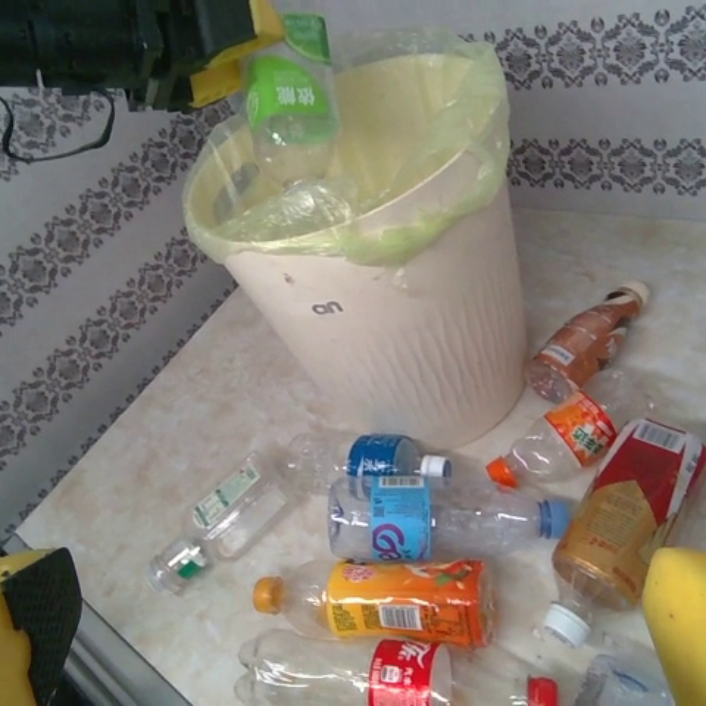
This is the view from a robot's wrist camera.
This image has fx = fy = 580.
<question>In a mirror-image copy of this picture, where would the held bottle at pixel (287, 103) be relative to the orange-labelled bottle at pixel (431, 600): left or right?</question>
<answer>right</answer>
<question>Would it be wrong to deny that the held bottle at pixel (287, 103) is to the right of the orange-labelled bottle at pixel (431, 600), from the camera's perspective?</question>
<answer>no</answer>
